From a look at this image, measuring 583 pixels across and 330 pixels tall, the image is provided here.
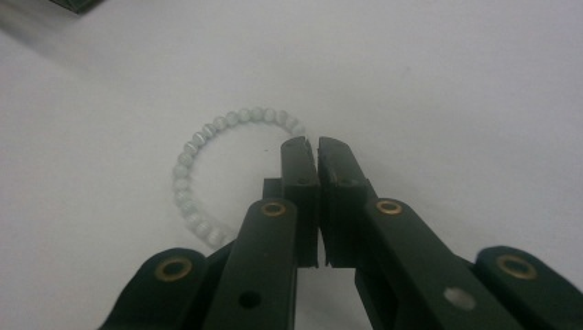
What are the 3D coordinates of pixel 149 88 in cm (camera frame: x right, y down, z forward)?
(-6.9, -3.7, 14.5)

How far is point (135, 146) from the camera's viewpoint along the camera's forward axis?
130mm

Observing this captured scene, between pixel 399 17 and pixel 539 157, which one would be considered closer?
pixel 539 157

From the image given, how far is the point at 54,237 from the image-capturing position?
11.2 cm

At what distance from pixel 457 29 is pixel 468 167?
3.46 inches

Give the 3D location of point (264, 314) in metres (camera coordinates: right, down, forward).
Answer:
(-0.004, 0.023, 0.047)

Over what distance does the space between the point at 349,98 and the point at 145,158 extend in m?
0.096

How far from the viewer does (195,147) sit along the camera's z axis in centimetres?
13.0

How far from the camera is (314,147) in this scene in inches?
5.12

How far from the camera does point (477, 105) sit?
141mm

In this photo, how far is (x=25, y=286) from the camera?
0.104m

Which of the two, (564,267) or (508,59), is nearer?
(564,267)

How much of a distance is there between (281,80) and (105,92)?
0.086m

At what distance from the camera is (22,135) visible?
133 millimetres

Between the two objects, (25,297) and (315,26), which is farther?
(315,26)

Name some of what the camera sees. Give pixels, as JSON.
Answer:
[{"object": "bead bracelet", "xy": [206, 147]}]

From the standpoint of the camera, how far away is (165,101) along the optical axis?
0.466 feet

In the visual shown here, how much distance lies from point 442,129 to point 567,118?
0.060 metres
